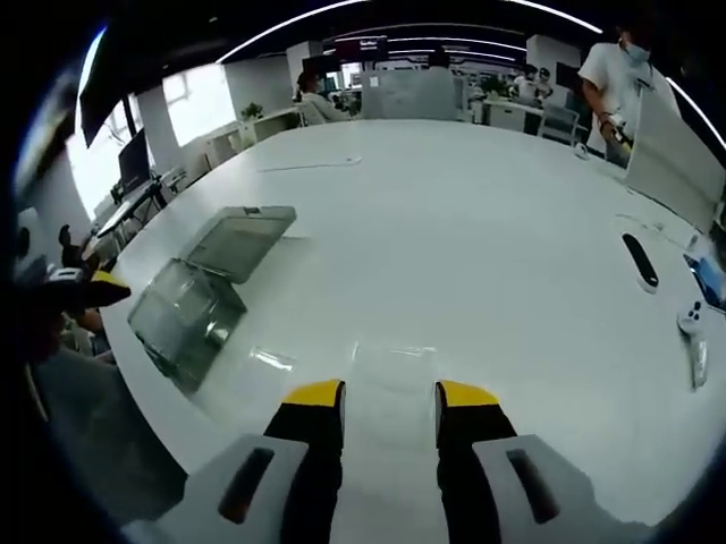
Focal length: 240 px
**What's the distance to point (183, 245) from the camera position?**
35.3 cm

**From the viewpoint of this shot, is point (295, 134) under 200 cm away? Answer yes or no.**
Yes

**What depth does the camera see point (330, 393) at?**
8.5 cm

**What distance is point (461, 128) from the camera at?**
72.4 cm

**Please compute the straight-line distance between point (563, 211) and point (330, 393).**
42.6 cm

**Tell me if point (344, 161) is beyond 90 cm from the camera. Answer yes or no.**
No

